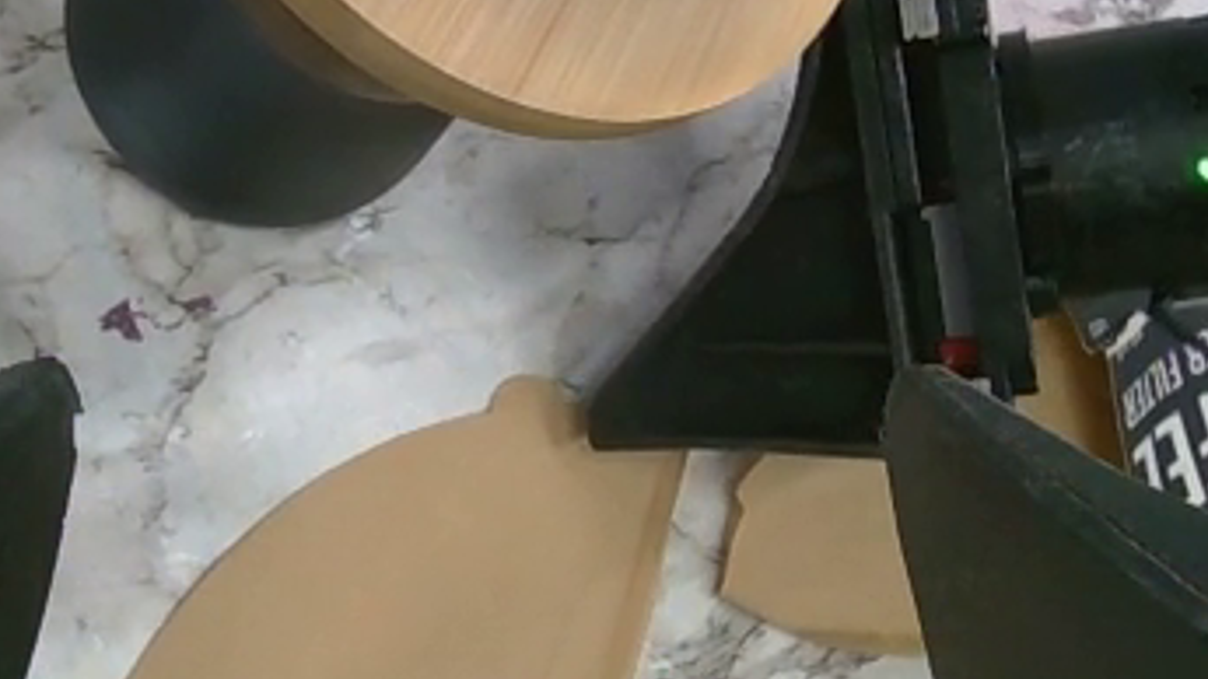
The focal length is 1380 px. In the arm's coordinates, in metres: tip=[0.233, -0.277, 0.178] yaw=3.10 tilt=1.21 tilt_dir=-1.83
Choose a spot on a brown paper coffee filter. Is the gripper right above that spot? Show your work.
Brown paper coffee filter: at (400, 670)
Going straight down, the gripper lands at: (114, 498)
Error right in the image ≈ 0.067 m
Error up in the image ≈ -0.035 m
Image right, in the arm's axes = (cos(yaw), sin(yaw)) = (cos(3.10), sin(3.10)) = (-0.999, 0.042)
Image up, in the arm's axes = (-sin(yaw), cos(yaw)) = (-0.042, -0.999)
Move = error right · image right + error up · image up = 0.067 · (-0.999, 0.042) + (-0.035) · (-0.042, -0.999) = (-0.065, 0.038) m
New position = tip + move = (0.233, -0.277) + (-0.065, 0.038) = (0.168, -0.239) m
Length of the move = √((-0.065)² + 0.038²) = 0.075 m
Lined up (within 0.02 m)? 0.075 ≥ 0.02, so no
